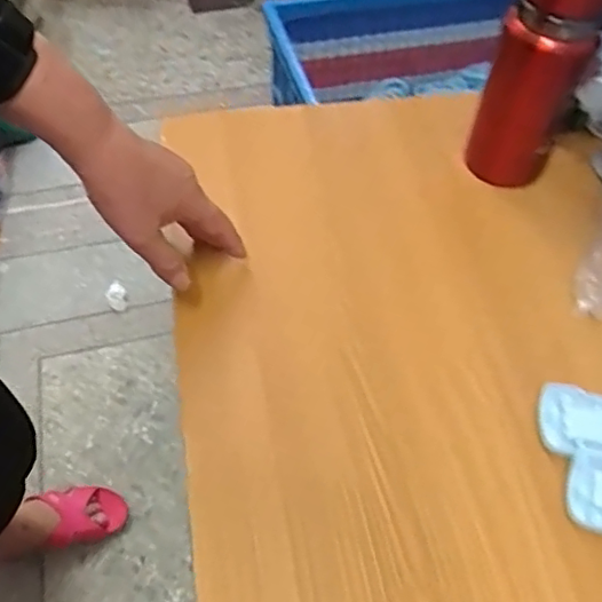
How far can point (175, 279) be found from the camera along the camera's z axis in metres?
0.505

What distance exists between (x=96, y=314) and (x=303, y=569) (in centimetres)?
114.9

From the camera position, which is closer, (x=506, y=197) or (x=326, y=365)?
(x=326, y=365)

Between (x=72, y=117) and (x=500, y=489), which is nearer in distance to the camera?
(x=72, y=117)

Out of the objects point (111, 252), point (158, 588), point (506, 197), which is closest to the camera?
point (506, 197)

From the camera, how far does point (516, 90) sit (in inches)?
23.74

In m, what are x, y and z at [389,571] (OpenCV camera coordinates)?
(0.060, 0.183, 0.426)

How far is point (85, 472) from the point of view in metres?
1.240

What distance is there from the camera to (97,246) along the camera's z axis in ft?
5.296

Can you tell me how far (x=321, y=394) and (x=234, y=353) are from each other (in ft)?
0.264

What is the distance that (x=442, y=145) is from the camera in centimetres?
68.3

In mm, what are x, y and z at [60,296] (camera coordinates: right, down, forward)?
(-564, -8, 1511)

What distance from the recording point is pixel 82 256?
1.598 meters

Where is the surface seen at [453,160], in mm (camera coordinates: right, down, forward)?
(159, -145, 676)

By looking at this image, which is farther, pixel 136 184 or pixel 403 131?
pixel 403 131

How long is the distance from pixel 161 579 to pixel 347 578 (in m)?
0.821

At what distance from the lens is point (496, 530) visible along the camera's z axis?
45.0 centimetres

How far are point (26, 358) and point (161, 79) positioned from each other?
1.133 m

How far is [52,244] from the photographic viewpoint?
1652mm

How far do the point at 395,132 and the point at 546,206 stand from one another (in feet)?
0.580

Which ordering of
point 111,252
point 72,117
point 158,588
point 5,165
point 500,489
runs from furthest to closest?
point 5,165 > point 111,252 > point 158,588 > point 500,489 > point 72,117

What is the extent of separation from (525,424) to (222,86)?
1.827 meters

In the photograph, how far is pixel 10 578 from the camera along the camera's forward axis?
3.635ft
